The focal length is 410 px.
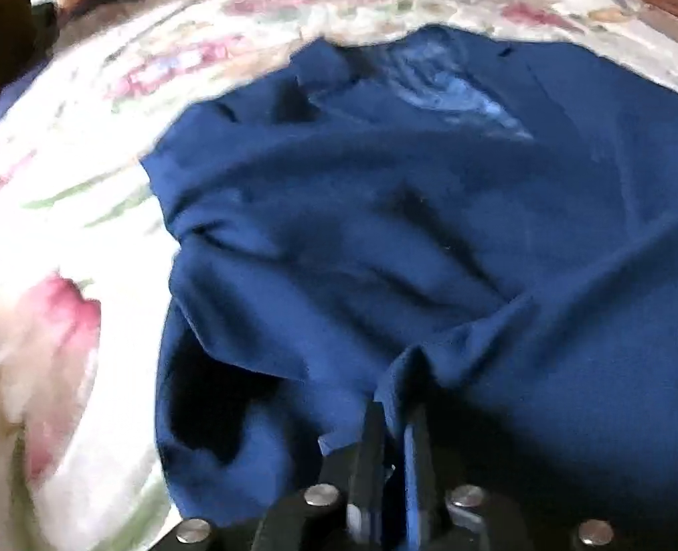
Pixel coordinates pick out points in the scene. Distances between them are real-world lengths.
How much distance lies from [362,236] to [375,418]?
0.265ft

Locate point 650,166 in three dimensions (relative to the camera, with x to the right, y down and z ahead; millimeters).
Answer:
(183, -72, 191)

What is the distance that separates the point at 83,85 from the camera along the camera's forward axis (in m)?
0.49

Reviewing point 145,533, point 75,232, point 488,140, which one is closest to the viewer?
point 145,533

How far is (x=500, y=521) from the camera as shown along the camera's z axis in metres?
0.06

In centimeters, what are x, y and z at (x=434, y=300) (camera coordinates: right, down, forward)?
(3.5, 0.9, 14.9)

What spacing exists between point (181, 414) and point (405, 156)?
154 millimetres

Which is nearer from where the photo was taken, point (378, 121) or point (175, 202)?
point (175, 202)

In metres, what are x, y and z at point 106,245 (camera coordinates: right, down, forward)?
(-0.141, -0.021, 0.221)

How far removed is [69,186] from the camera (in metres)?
0.28

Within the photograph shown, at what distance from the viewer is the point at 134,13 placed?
879 mm

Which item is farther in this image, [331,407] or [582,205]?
[582,205]

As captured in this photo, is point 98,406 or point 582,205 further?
point 582,205

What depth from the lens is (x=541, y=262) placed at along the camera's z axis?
0.527 ft

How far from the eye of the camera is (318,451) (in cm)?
12.4

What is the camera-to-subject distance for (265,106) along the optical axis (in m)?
0.26

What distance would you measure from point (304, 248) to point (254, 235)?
0.02 m

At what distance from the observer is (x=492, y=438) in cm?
11.4

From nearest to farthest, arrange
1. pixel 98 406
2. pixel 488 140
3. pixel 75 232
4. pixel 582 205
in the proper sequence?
pixel 98 406 < pixel 582 205 < pixel 488 140 < pixel 75 232

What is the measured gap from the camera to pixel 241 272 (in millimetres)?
150

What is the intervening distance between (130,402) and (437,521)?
0.14 m

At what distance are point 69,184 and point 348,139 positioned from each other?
0.790ft

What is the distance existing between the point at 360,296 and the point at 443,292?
32mm
